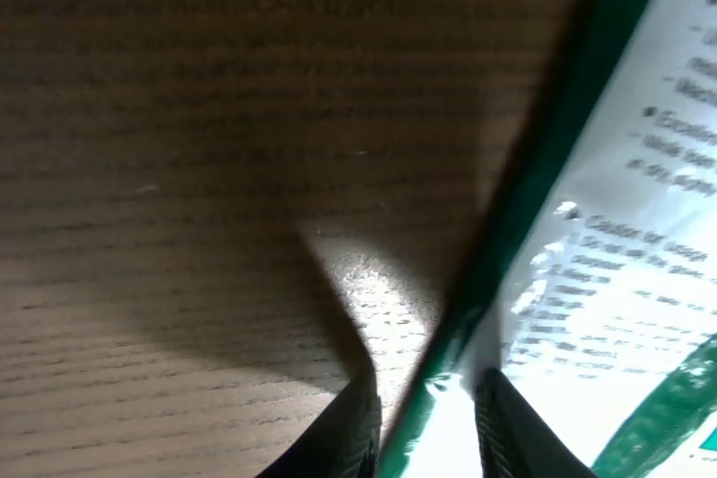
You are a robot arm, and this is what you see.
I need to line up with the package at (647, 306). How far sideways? 0.046 m to the right
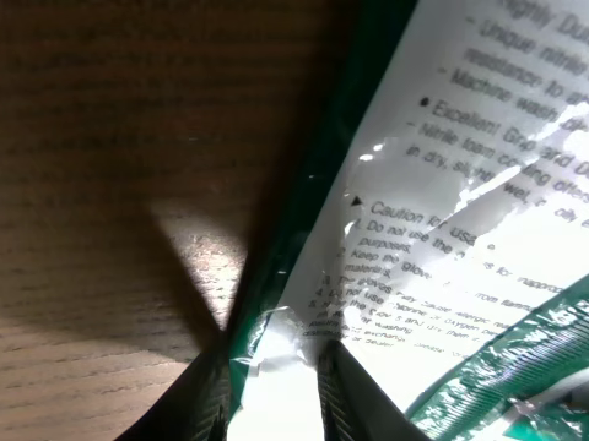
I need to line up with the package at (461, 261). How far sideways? 0.041 m to the right
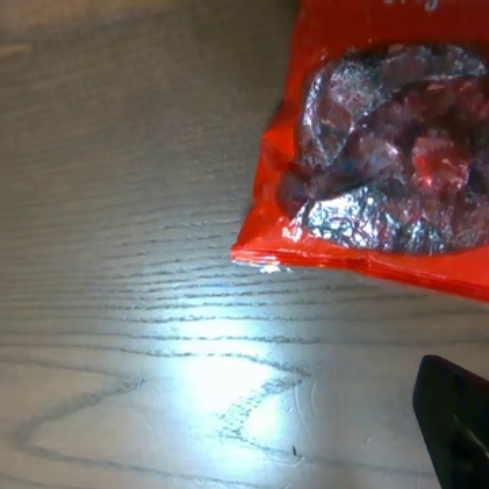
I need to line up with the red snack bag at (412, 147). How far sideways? 0.080 m to the right
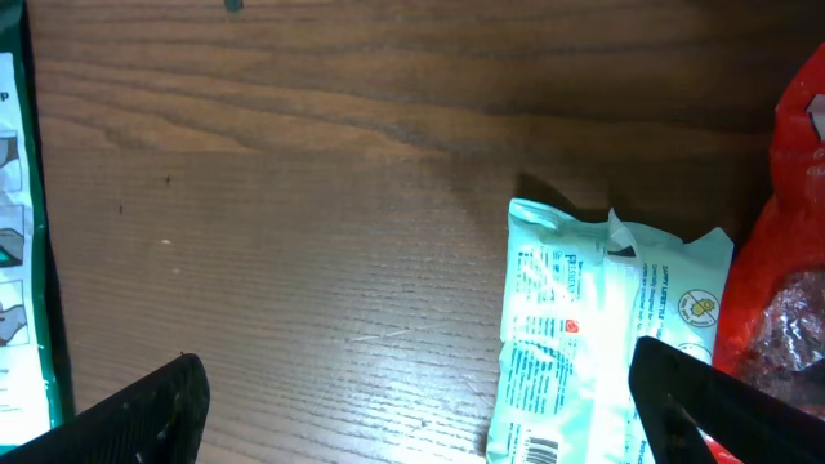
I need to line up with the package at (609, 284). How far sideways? 0.074 m to the right
